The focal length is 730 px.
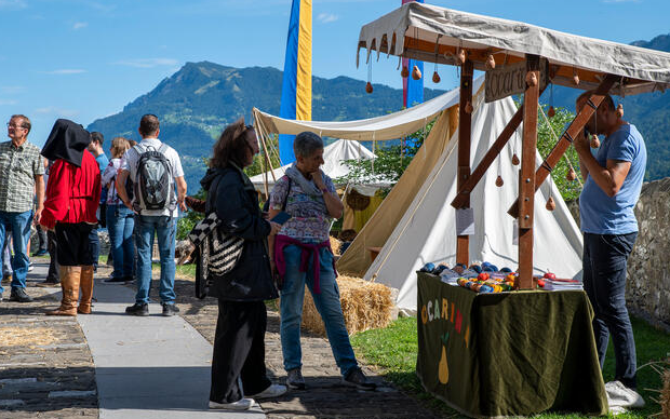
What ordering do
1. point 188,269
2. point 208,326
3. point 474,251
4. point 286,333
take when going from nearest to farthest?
point 286,333
point 208,326
point 474,251
point 188,269

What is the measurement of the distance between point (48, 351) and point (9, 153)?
2.96 meters

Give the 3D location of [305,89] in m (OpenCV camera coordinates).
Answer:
(-0.85, -3.44, 20.93)

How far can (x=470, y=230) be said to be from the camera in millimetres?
5078

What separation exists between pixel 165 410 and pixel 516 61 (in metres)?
3.27

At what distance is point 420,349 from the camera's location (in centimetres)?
484

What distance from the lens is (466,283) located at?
13.4 ft

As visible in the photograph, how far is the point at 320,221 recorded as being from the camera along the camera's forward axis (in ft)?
15.2

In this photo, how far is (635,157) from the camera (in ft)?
14.1

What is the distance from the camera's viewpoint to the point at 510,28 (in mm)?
3955

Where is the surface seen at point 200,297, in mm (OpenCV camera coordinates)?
(-776, 508, 4212)

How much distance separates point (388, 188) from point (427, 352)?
28.7ft

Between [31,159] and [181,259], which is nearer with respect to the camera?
[181,259]

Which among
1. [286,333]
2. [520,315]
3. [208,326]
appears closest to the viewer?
[520,315]

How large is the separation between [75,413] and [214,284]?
1.03 meters

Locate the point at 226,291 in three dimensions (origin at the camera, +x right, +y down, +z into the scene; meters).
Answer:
(-0.60, 0.45, 4.02)

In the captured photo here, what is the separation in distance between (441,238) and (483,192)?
0.73 m

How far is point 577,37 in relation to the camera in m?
4.07

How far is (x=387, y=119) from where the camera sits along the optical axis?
10.2 metres

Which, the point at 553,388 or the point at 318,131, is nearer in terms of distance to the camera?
the point at 553,388

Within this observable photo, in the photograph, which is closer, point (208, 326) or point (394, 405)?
point (394, 405)

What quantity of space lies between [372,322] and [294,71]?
49.1ft

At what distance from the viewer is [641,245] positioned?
26.1 ft
